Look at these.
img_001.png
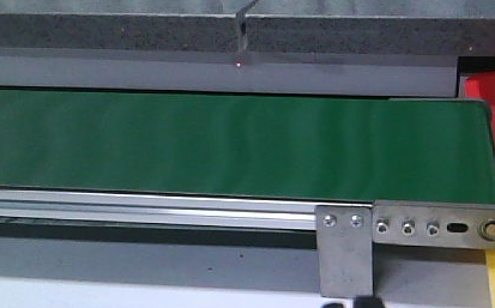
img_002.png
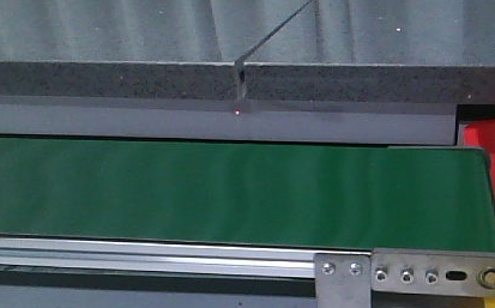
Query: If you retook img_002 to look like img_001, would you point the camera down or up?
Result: down
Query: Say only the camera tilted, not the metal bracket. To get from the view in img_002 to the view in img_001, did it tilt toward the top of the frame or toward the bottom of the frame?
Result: toward the bottom of the frame
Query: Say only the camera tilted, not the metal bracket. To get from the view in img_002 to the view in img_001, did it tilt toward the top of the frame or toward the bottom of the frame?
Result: toward the bottom of the frame
